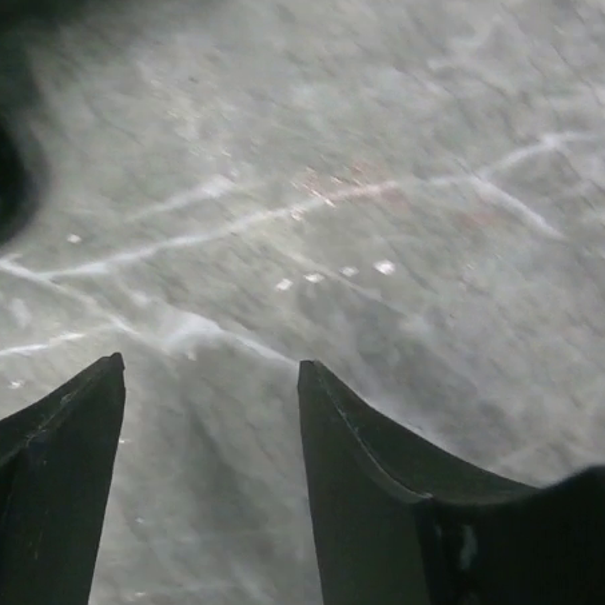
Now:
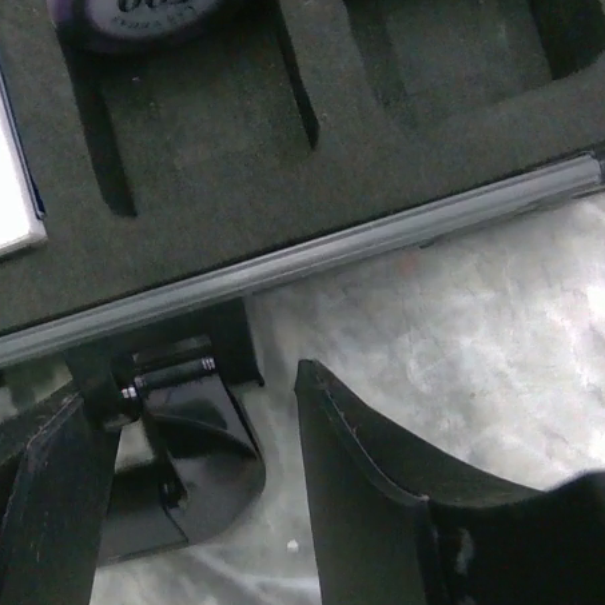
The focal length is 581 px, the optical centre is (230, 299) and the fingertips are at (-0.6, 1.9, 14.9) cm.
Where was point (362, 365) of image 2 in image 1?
[103, 75]
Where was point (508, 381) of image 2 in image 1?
[221, 63]
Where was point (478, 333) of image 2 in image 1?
[190, 29]
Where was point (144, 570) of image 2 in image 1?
out of view
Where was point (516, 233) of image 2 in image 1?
out of view
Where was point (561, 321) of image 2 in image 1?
[253, 3]
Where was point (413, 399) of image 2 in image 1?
[147, 95]
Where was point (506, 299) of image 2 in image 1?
out of view
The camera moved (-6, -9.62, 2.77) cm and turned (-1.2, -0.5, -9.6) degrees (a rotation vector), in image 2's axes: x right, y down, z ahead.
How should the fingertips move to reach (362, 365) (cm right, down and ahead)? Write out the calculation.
In image 1: (103, 75)
Lens distortion: small
Without the rotation = (103, 75) rotated by (1.2, 0.5, 9.6) degrees = (148, 44)
Disparity in y = 44 - 365 = -321 px
Pixels from centre = 44 - 299 = -255 px
Depth = (focal length × move down - pixels from centre × move ahead) / disparity = (581 × (-9.62) - (-255) × 2.77) / (-321) = (-5589.22 - (-706.35)) / (-321) = -4882.87 / (-321) = 15.2 cm
Right of the camera = (x - centre x) × depth / focal length = (362 - 230) × 15.2 / 581 = 3.5 cm
Down from the camera = (y - centre y) × depth / focal length = (365 - 299) × 15.2 / 581 = 1.7 cm
Offset = (right, down, depth) - fingertips = (3.5, 1.7, 15.2) - (-0.6, 1.9, 14.9) = (4.1, -0.2, 0.3) cm
Would the fingertips close on that exact spot? maybe
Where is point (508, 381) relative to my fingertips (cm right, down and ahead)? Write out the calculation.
In image 1: (221, 63)
Lens distortion: small
Without the rotation = (221, 63) rotated by (1.2, 0.5, 9.6) degrees = (267, 51)
Disparity in y = 51 - 381 = -330 px
Pixels from centre = 51 - 299 = -248 px
Depth = (focal length × move down - pixels from centre × move ahead) / disparity = (581 × (-9.62) - (-248) × 2.77) / (-330) = (-5589.22 - (-686.96)) / (-330) = -4902.26 / (-330) = 14.9 cm
Right of the camera = (x - centre x) × depth / focal length = (508 - 230) × 14.9 / 581 = 7.1 cm
Down from the camera = (y - centre y) × depth / focal length = (381 - 299) × 14.9 / 581 = 2.1 cm
Offset = (right, down, depth) - fingertips = (7.1, 2.1, 14.9) - (-0.6, 1.9, 14.9) = (7.7, 0.2, 0.0) cm
Would the fingertips close on that exact spot? no
